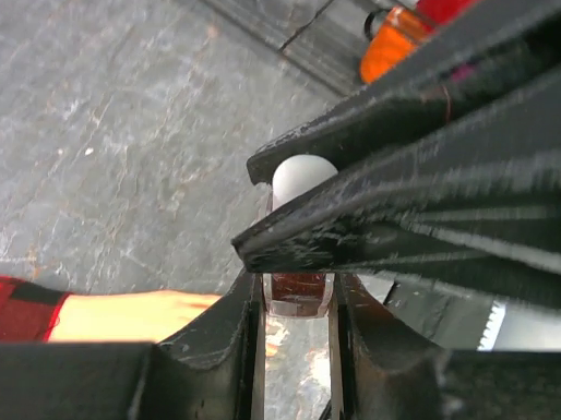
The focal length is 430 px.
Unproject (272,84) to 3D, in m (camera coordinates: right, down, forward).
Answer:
(-0.010, -0.161, 0.553)

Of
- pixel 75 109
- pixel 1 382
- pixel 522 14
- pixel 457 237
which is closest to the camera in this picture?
pixel 1 382

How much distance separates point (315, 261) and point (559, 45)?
65mm

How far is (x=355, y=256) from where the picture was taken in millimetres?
101

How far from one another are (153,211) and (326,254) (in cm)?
38.0

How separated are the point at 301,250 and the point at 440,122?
0.135 ft

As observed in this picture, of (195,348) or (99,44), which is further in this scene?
(99,44)

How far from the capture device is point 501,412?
0.118 feet

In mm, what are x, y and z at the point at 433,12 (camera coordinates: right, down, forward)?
(159, -205, 435)

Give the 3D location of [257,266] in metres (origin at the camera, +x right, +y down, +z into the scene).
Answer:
(-0.006, 0.014, 0.107)

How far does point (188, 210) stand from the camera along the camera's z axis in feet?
1.511

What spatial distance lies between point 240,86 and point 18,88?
0.243 meters

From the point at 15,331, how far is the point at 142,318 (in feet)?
0.303

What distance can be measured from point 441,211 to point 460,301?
45.0cm

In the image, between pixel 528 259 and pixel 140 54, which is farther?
pixel 140 54

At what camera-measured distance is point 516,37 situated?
6.5 centimetres

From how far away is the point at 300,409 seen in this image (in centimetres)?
40.3

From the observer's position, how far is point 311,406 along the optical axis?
406 millimetres

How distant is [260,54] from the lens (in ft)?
1.867

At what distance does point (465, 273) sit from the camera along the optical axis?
98 millimetres

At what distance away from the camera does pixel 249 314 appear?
0.361 ft

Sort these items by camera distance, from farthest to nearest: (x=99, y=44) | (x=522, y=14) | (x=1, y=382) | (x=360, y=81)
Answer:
(x=360, y=81), (x=99, y=44), (x=522, y=14), (x=1, y=382)

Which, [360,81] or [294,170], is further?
[360,81]
